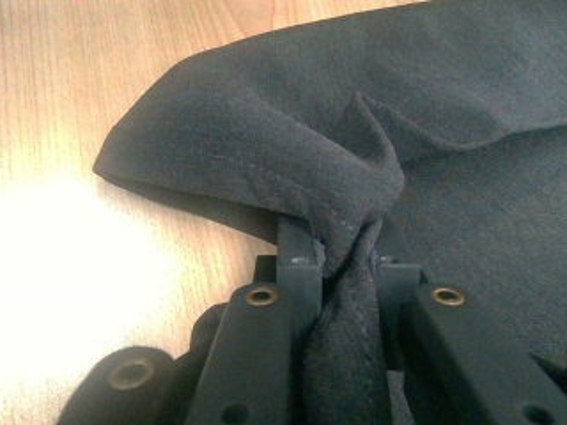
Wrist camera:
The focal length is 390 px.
Q: From this vantage point, how far off is pixel (100, 39)?
A: ~0.145 metres
Q: Judging by depth only, is pixel (348, 80) nearer to the viewer than pixel (178, 209)? (Y/N)
A: N
Q: Please determine how far apart pixel (178, 209) and the table @ (54, 266) are.
A: ~0.046 metres
Q: i need the depth for pixel (41, 248)
A: ~0.119 metres
Q: Let me know the depth of pixel (155, 301).
A: ~0.116 metres
Q: For the log: distance between pixel (100, 39) and pixel (41, 248)?
A: ~0.080 metres
Q: What distance separates pixel (312, 115) from pixel (348, 80)?
A: ~0.021 metres
Q: Could you estimate how far pixel (151, 284) is from the camera?
A: ~0.118 metres
